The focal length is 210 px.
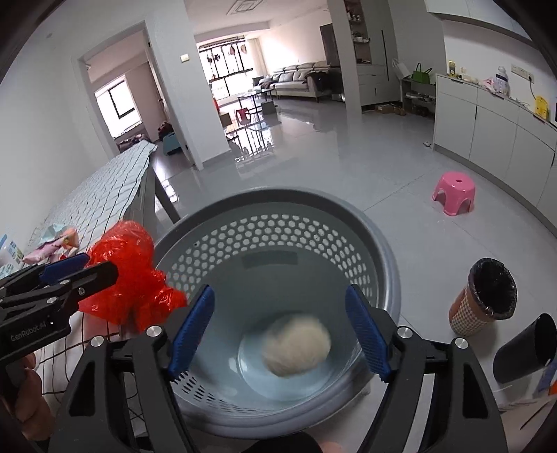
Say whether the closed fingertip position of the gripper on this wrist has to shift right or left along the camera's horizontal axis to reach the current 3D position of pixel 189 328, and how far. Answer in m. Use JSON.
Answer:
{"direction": "left", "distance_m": 0.039}

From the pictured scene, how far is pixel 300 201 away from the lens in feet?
0.83

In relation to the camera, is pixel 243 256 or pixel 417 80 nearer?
pixel 243 256

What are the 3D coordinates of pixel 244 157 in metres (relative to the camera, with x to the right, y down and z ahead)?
(-0.382, -0.871, 2.193)

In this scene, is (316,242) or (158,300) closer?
(158,300)

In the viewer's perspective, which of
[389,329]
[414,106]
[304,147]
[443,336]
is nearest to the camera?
[389,329]

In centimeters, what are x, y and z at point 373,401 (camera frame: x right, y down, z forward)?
(34.3, 59.9, 55.7)

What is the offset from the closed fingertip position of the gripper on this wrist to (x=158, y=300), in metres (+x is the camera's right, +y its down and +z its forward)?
(-0.108, 0.019, 0.033)

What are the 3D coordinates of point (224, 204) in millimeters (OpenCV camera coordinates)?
(-71, -44, 270)

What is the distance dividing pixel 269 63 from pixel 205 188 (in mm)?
5701

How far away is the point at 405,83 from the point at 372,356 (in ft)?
13.42

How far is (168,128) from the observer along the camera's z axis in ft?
10.29

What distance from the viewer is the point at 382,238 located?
0.17m

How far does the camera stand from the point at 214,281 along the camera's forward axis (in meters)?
0.31

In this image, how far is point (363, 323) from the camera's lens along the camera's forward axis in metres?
0.09

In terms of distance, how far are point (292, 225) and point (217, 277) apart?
13.7cm

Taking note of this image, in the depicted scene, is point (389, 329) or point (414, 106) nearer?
point (389, 329)

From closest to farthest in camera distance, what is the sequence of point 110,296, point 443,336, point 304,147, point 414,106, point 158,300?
point 110,296 < point 158,300 < point 443,336 < point 304,147 < point 414,106

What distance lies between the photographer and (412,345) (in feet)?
0.20

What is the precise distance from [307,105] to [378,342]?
4409mm

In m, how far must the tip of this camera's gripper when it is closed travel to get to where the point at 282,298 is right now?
0.23

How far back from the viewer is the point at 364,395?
580 millimetres

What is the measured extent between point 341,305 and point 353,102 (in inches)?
135.63

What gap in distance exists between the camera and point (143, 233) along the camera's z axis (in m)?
0.17

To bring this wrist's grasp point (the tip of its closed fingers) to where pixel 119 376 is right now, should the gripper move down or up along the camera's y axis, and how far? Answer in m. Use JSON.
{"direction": "down", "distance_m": 0.019}

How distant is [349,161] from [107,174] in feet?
5.73

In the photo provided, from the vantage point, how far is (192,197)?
1.81 meters
